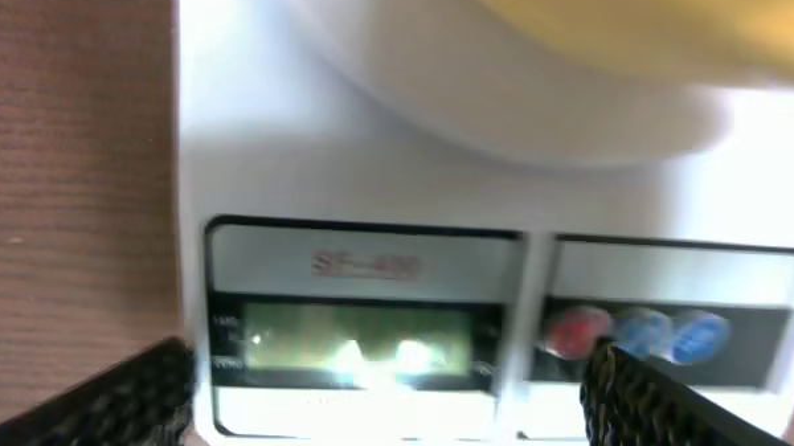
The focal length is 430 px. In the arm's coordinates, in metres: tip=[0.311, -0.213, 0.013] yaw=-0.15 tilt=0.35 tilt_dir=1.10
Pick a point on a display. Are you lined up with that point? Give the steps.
Display: at (359, 342)
Going straight down, the gripper lands at: (393, 363)
Gap right in the image ~ -0.008 m
Gap up in the image ~ 0.006 m
Image right, in the arm's axes = (cos(yaw), sin(yaw)) = (cos(-0.15), sin(-0.15)) = (0.989, -0.149)
Image up, in the arm's axes = (-sin(yaw), cos(yaw)) = (0.149, 0.989)
Move = gap right * image right + gap up * image up = -0.008 * (0.989, -0.149) + 0.006 * (0.149, 0.989) = (-0.007, 0.007) m
New position = tip + move = (0.311, -0.213) + (-0.007, 0.007) = (0.304, -0.206) m
Distance to move = sqrt((-0.007)**2 + 0.007**2) = 0.010 m
Lined up (within 0.02 m)? 0.010 < 0.02, so yes
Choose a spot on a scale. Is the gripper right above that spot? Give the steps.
Scale: at (356, 225)
Going straight down, the gripper lands at: (393, 363)
Gap right in the image ~ -0.009 m
Gap up in the image ~ 0.032 m
Image right, in the arm's axes = (cos(yaw), sin(yaw)) = (cos(-0.15), sin(-0.15)) = (0.989, -0.149)
Image up, in the arm's axes = (-sin(yaw), cos(yaw)) = (0.149, 0.989)
Move = gap right * image right + gap up * image up = -0.009 * (0.989, -0.149) + 0.032 * (0.149, 0.989) = (-0.004, 0.033) m
New position = tip + move = (0.311, -0.213) + (-0.004, 0.033) = (0.307, -0.180) m
Distance to move = sqrt((-0.004)**2 + 0.033**2) = 0.033 m
Lined up (within 0.02 m)? 0.033 >= 0.02, so no
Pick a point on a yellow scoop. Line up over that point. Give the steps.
Yellow scoop: at (723, 32)
Going straight down, the gripper lands at: (393, 363)
Gap right in the image ~ 0.060 m
Gap up in the image ~ 0.071 m
Image right, in the arm's axes = (cos(yaw), sin(yaw)) = (cos(-0.15), sin(-0.15)) = (0.989, -0.149)
Image up, in the arm's axes = (-sin(yaw), cos(yaw)) = (0.149, 0.989)
Move = gap right * image right + gap up * image up = 0.060 * (0.989, -0.149) + 0.071 * (0.149, 0.989) = (0.070, 0.061) m
New position = tip + move = (0.311, -0.213) + (0.070, 0.061) = (0.381, -0.152) m
Distance to move = sqrt(0.070**2 + 0.061**2) = 0.093 m
Lined up before moving (within 0.02 m)? 0.093 >= 0.02, so no
